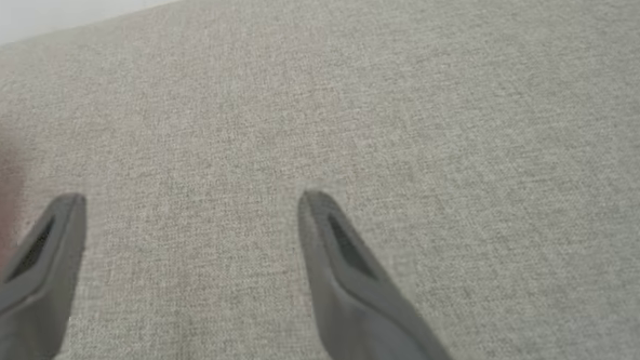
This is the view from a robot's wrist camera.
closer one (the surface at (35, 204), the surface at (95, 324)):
The surface at (95, 324)
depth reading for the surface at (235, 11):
32.3 cm
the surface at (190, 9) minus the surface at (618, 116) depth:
12.1 cm
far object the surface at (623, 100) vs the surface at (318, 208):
The surface at (623, 100)
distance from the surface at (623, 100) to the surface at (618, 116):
1.0 cm
